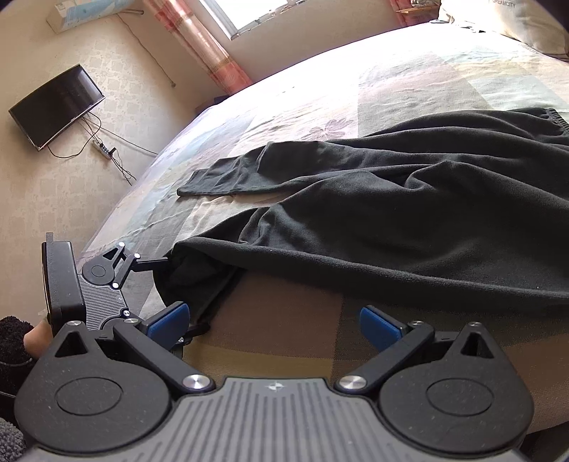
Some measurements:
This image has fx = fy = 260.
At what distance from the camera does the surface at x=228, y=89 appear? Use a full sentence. From the viewpoint of this photo, the surface at x=228, y=89 is 233.4 centimetres away.
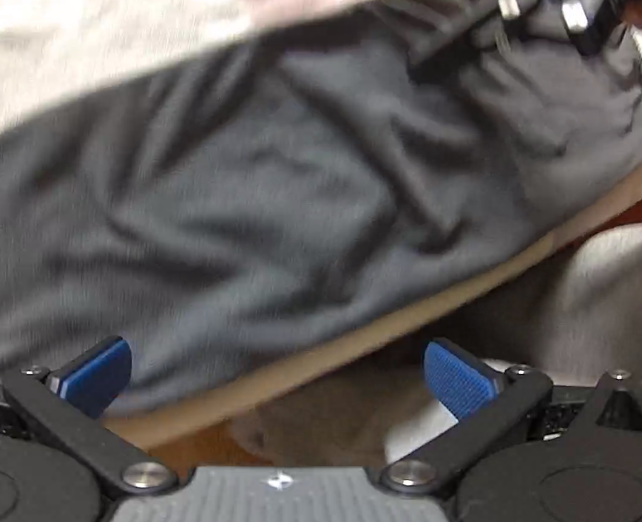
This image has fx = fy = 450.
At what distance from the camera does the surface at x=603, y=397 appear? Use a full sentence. From the viewpoint of this photo, the surface at x=603, y=397 is 7.9 centimetres away.
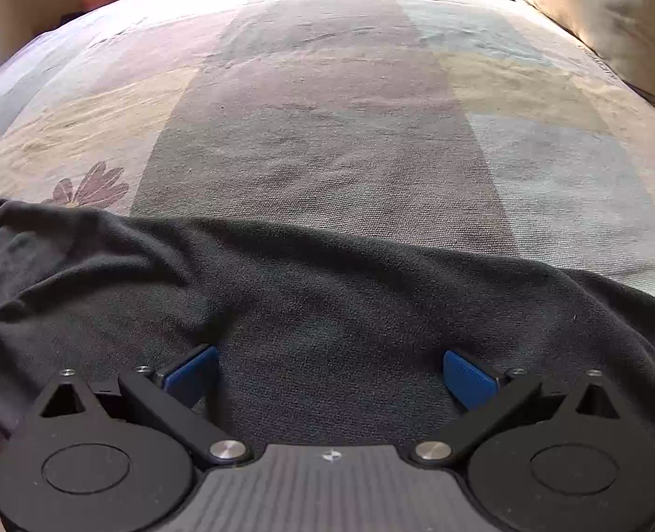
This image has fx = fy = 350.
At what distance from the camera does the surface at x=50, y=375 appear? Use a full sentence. From the viewpoint of this photo, the surface at x=50, y=375 is 14.5 centimetres away.
